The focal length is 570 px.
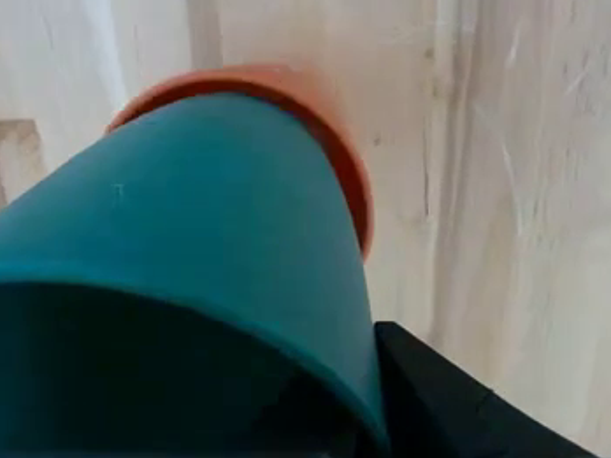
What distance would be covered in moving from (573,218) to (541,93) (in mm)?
66

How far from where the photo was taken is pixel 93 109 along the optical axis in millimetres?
265

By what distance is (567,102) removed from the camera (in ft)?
0.876

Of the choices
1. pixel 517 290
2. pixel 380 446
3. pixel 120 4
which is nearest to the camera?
pixel 380 446

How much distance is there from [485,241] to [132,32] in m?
0.197

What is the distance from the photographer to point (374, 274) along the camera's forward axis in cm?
30.5

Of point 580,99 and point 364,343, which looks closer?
point 364,343

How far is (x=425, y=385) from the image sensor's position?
0.076 meters

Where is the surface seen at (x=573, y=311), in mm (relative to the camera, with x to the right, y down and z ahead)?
(145, 45, 303)

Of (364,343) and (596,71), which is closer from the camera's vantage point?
(364,343)

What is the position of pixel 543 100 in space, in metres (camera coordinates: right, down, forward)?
(0.112, -0.060, 0.268)

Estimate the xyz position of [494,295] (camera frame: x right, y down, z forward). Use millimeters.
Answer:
(101, 36, 303)

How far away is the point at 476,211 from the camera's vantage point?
289 millimetres

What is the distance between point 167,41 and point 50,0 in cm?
5.2

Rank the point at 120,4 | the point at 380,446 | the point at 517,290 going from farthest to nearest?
1. the point at 517,290
2. the point at 120,4
3. the point at 380,446

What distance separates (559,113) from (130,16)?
200 mm

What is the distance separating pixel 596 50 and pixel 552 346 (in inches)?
6.14

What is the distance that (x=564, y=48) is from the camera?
0.259 meters

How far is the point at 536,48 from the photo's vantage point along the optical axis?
26.0 cm

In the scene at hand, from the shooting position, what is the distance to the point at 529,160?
0.911ft

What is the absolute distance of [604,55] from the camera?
25.9 cm

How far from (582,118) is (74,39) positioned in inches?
9.27

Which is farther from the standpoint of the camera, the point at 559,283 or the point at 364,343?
the point at 559,283
